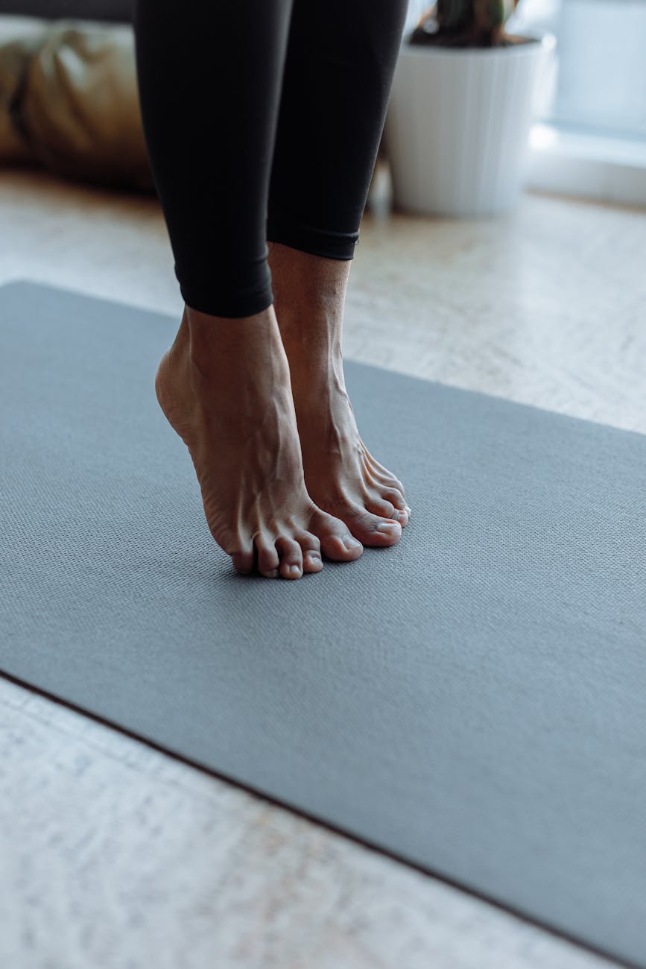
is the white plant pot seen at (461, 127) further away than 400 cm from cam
nope
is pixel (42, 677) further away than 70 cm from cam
yep
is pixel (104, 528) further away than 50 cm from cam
yep
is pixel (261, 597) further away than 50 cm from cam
yep
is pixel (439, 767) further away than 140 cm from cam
nope
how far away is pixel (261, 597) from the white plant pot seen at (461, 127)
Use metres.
1.087 m
